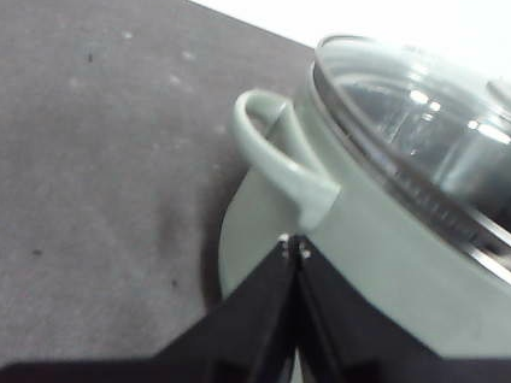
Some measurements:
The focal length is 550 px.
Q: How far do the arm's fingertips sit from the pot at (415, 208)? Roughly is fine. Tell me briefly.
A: Approximately 81 millimeters.
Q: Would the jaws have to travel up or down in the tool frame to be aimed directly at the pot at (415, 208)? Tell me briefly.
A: You'd move down.
